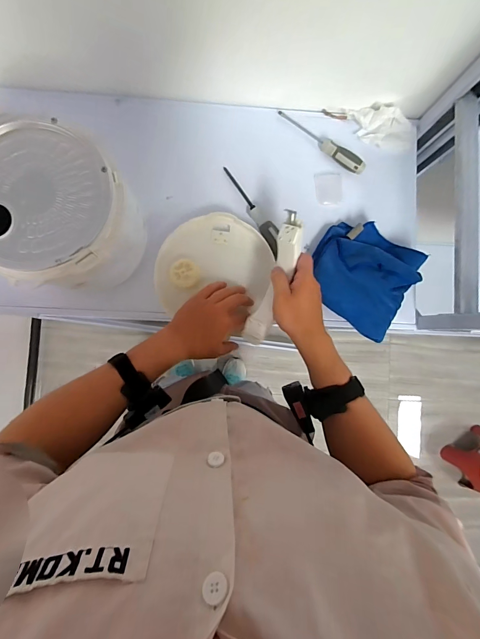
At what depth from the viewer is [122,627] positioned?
179 millimetres

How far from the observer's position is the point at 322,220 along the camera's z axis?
0.608m

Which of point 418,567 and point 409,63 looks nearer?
point 418,567

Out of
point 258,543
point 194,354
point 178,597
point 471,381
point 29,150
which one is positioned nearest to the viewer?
point 178,597

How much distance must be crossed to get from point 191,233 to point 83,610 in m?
0.491

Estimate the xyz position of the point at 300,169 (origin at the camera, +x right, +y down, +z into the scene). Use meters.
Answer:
(0.113, -0.281, 0.601)

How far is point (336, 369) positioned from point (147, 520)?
0.300 metres

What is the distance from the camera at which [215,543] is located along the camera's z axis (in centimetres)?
21.7

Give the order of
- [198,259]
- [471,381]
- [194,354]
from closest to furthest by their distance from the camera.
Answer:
1. [194,354]
2. [198,259]
3. [471,381]

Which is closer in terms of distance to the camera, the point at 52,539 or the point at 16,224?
the point at 52,539

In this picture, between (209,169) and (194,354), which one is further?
(209,169)

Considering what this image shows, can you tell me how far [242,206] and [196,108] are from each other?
207 mm

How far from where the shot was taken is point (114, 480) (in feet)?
0.857

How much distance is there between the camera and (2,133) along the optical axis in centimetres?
38.1

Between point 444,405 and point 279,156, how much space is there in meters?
1.594

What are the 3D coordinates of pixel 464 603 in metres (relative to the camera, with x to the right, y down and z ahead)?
(0.140, 0.177, 0.212)

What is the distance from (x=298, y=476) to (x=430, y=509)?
0.175 metres

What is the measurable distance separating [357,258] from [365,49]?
0.344m

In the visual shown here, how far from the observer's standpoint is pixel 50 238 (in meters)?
0.388

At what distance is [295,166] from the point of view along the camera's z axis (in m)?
0.601

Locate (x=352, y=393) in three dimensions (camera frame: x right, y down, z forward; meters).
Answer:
(0.151, 0.099, 0.447)

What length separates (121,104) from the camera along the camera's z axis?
1.918 ft

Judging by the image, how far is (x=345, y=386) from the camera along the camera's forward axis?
446 millimetres
